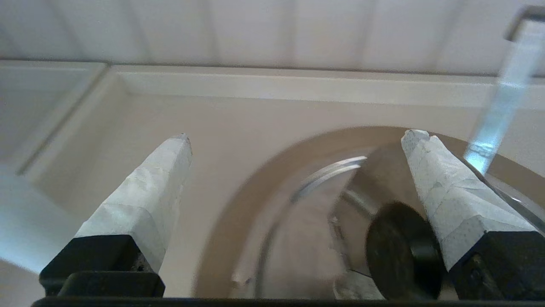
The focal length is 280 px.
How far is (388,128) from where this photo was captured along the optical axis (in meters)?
0.279

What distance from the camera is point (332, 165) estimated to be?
0.808ft

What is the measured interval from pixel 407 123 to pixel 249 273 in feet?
0.735

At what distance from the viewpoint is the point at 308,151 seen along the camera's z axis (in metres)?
0.262

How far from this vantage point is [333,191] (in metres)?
0.237

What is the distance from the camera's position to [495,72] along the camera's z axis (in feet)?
1.021

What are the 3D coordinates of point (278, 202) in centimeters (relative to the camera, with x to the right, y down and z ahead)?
(0.4, 3.6, 22.4)

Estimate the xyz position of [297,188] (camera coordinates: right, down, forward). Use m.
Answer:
(0.021, 0.026, 0.232)

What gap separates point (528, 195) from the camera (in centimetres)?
22.1

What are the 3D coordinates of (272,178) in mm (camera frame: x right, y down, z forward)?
(0, 18, 242)

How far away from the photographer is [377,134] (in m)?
0.273

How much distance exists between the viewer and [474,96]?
0.306 m

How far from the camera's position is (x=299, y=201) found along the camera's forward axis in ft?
0.751

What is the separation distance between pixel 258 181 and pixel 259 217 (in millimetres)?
36
